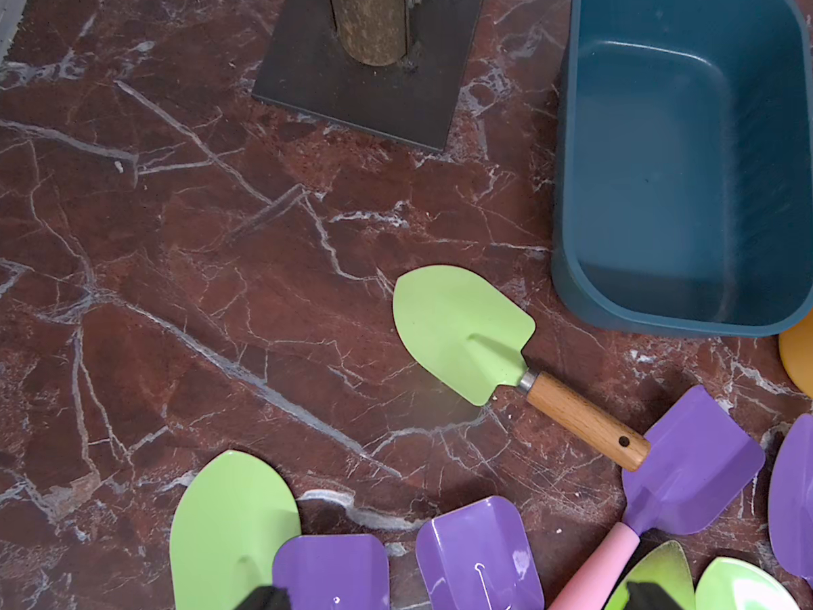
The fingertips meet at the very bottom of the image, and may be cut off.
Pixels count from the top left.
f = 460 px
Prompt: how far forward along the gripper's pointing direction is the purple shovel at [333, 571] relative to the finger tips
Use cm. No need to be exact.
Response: approximately 12 cm

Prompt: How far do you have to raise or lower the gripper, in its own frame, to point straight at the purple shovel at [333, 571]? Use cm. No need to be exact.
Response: down: 14 cm

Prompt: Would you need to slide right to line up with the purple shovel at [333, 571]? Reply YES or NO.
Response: NO

